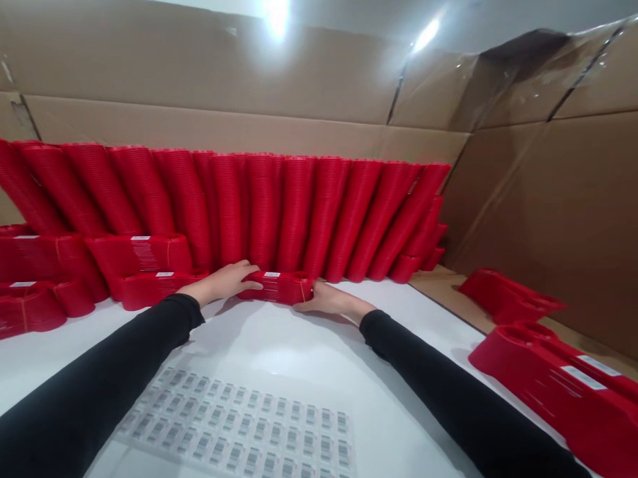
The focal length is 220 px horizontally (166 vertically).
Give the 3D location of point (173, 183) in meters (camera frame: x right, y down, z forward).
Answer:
(-0.232, -0.120, 0.321)

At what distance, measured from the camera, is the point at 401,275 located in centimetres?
57.3

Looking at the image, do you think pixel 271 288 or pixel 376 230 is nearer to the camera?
pixel 271 288

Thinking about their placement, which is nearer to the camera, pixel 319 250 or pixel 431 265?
pixel 319 250

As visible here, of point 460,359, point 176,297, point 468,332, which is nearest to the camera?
point 176,297

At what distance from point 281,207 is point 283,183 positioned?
2.18 inches

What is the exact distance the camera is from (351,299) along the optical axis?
1.151 feet

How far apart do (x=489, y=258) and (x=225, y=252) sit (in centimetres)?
59.2

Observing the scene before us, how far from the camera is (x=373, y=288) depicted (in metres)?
0.544

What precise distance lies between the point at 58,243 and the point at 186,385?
1.076 feet

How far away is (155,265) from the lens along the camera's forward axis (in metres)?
0.341

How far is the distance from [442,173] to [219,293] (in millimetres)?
474

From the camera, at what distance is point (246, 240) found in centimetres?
43.7

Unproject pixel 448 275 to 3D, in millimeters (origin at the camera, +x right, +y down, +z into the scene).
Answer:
(317, 125, 655)

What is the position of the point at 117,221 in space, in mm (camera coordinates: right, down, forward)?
(-321, -39, 299)

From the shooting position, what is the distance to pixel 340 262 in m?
0.518

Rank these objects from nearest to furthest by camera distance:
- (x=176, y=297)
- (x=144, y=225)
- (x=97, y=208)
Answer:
(x=176, y=297) → (x=97, y=208) → (x=144, y=225)

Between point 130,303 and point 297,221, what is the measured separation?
1.167 ft

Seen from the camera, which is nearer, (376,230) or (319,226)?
(319,226)

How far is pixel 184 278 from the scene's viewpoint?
1.123ft

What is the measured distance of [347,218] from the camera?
1.546 feet

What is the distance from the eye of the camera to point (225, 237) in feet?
1.281

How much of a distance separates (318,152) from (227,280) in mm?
426
